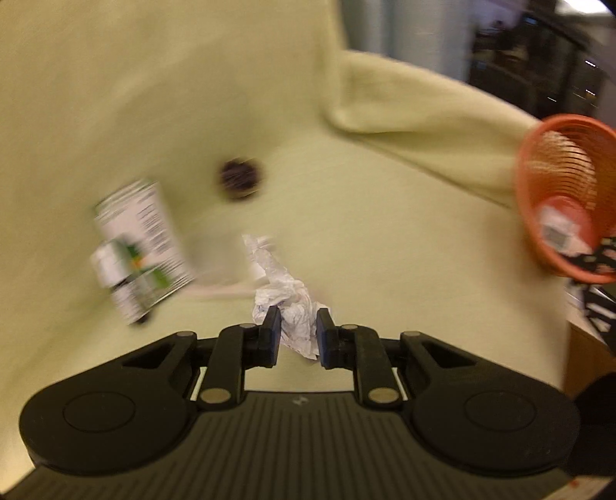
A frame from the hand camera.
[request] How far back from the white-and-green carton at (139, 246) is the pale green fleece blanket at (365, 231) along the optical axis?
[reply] About 9.4 centimetres
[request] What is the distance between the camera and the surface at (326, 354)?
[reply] About 9.6 centimetres
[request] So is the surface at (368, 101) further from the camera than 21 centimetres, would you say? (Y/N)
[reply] Y
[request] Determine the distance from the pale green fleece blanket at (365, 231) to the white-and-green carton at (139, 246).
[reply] About 23.3 centimetres
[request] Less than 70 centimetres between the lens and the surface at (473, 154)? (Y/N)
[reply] Y
